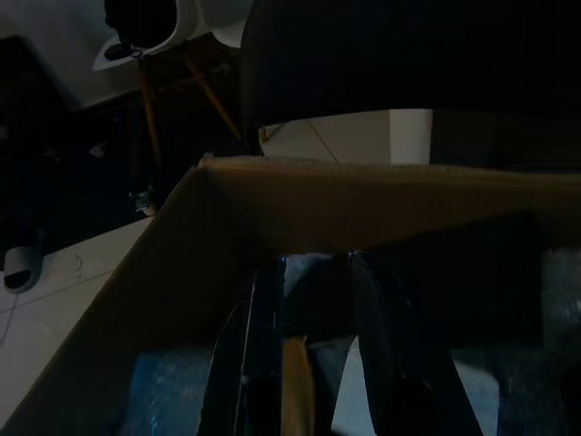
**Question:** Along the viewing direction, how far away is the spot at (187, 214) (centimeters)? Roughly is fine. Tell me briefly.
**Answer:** Close to 39 centimetres.

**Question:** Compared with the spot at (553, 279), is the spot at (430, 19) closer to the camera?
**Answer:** No.

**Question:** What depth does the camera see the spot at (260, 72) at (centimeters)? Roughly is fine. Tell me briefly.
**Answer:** Estimated at 42 centimetres.

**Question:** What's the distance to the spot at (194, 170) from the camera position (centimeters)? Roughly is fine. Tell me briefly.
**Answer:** Approximately 39 centimetres.

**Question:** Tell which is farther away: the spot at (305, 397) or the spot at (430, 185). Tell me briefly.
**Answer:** The spot at (430, 185) is the more distant one.

